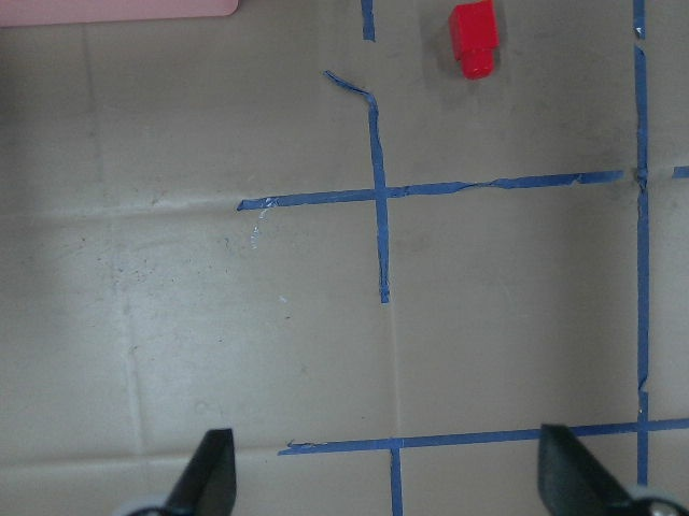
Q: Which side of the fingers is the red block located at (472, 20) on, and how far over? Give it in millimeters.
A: The sideways correction needed to align the end effector with the red block located at (472, 20) is 89 millimeters right.
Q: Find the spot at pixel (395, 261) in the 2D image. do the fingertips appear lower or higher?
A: In the 2D image, the fingertips appear lower than the spot at pixel (395, 261).
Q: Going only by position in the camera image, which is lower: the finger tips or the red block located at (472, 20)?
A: The finger tips are lower in the camera image.
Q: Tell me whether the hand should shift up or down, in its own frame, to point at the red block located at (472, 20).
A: To aim directly at the red block located at (472, 20), the end effector must shift, in its own frame, up.
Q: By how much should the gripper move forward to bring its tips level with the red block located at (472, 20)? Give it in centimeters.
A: Counting only the direction the gripper points, the red block located at (472, 20) is ahead of the jaw tips by 27.4 centimeters.
